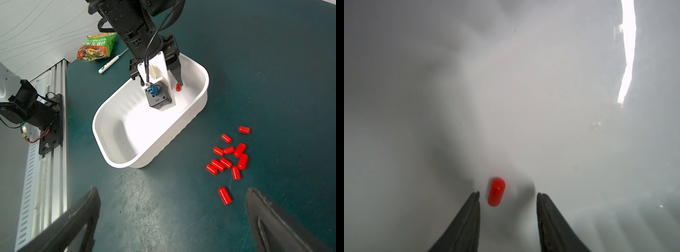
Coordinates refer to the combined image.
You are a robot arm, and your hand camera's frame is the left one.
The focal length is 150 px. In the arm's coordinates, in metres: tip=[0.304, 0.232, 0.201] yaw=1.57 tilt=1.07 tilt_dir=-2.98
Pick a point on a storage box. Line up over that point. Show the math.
Storage box: at (203, 90)
Going straight down, the gripper lands at: (202, 213)
Error right in the picture ≈ 0.029 m
Error up in the picture ≈ 0.181 m
Picture right, in the arm's axes = (cos(yaw), sin(yaw)) = (cos(1.57), sin(1.57)) = (0.001, 1.000)
Picture up, in the arm's axes = (-sin(yaw), cos(yaw)) = (-1.000, 0.001)
Move = error right * picture right + error up * picture up = 0.029 * (0.001, 1.000) + 0.181 * (-1.000, 0.001) = (-0.181, 0.029) m
Goal = tip + move = (0.304, 0.232) + (-0.181, 0.029) = (0.123, 0.261) m
Distance to move = sqrt((-0.181)^2 + 0.029^2) = 0.183 m
Lined up before the move (within 0.02 m)? 0.183 >= 0.02, so no
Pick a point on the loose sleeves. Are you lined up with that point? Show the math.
Loose sleeves: at (226, 163)
Going straight down, the gripper lands at: (202, 213)
Error right in the picture ≈ 0.050 m
Error up in the picture ≈ 0.070 m
Picture right, in the arm's axes = (cos(yaw), sin(yaw)) = (cos(1.57), sin(1.57)) = (0.001, 1.000)
Picture up, in the arm's axes = (-sin(yaw), cos(yaw)) = (-1.000, 0.001)
Move = error right * picture right + error up * picture up = 0.050 * (0.001, 1.000) + 0.070 * (-1.000, 0.001) = (-0.070, 0.050) m
Goal = tip + move = (0.304, 0.232) + (-0.070, 0.050) = (0.234, 0.282) m
Distance to move = sqrt((-0.070)^2 + 0.050^2) = 0.086 m
Lined up (within 0.02 m)? 0.086 >= 0.02, so no
